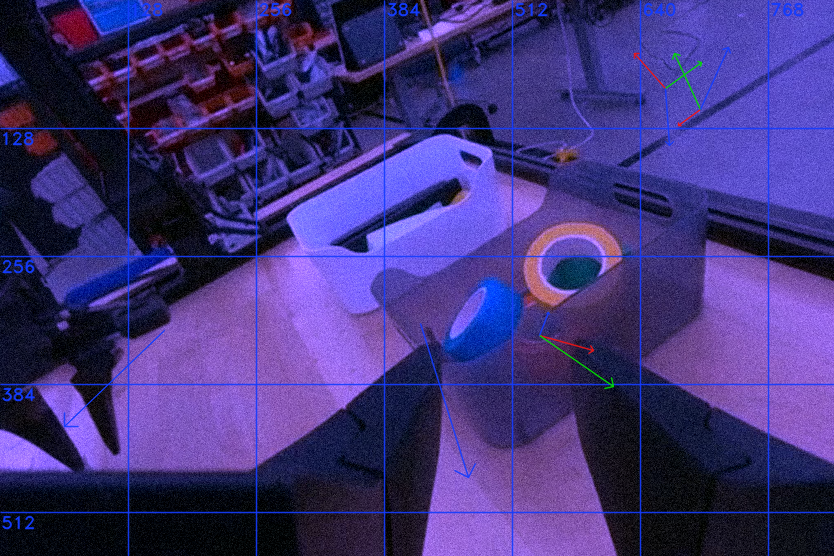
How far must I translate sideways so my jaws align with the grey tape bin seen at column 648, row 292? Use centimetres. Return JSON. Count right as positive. {"right_cm": 10.7}
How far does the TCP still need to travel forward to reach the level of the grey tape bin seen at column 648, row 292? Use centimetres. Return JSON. {"estimate_cm": 19.6}
